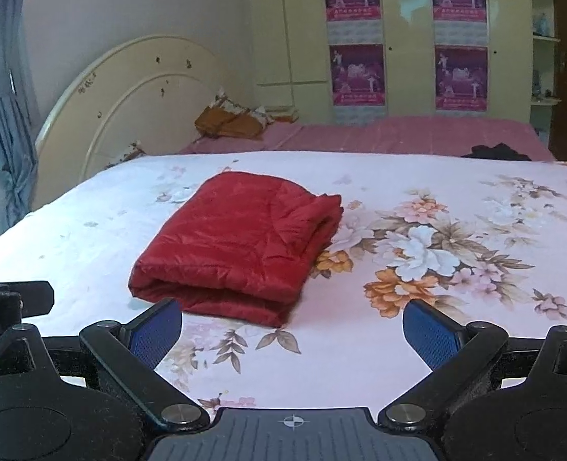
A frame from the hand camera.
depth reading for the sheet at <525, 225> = 0.54 metres
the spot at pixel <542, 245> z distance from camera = 0.49 metres
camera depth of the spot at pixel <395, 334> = 0.39 metres
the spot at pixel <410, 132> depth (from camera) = 1.88 metres
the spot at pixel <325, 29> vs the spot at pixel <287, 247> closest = The spot at pixel <287, 247>
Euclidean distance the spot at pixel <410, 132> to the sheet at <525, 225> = 1.46 metres
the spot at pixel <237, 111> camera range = 2.17 metres
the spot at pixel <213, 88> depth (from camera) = 2.13 metres
